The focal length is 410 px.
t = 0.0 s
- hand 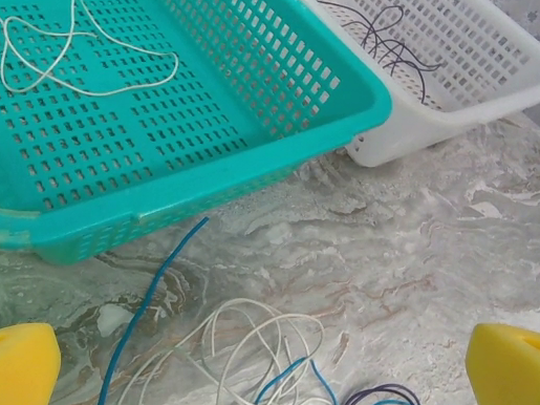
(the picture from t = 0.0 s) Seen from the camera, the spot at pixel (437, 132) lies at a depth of 323 mm.
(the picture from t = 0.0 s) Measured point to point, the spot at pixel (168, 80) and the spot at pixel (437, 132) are 233 mm apart.
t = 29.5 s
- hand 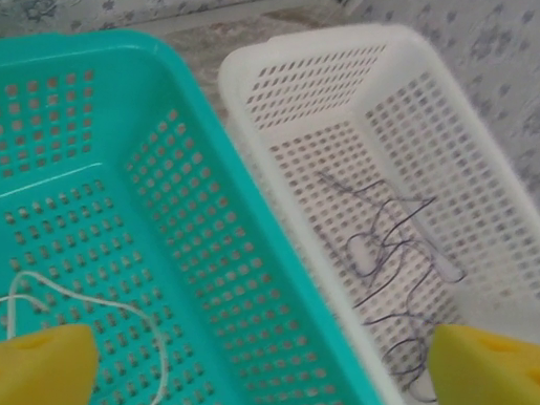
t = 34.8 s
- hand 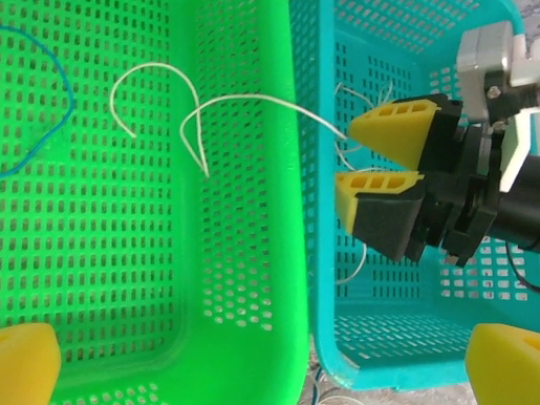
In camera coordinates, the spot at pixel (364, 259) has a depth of 394 mm.
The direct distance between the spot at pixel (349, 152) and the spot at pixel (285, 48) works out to 168 mm.
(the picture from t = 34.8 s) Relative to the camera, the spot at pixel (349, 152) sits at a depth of 402 mm.
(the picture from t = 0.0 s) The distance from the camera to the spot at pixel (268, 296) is 283 mm.
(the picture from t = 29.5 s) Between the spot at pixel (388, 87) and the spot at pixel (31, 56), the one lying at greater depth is the spot at pixel (388, 87).
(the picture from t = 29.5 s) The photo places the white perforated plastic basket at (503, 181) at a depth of 398 mm.
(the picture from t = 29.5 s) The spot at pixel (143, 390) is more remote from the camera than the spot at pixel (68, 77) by 43 mm.
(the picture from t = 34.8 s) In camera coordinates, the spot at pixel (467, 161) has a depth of 245 mm.
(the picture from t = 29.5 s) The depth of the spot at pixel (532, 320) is 406 mm.
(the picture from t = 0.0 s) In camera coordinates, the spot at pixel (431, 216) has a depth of 385 mm.
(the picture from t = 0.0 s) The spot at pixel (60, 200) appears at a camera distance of 271 mm.
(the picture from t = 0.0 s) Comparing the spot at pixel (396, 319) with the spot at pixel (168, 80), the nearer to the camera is the spot at pixel (396, 319).
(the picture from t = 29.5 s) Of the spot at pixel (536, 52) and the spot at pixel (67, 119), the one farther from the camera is the spot at pixel (536, 52).
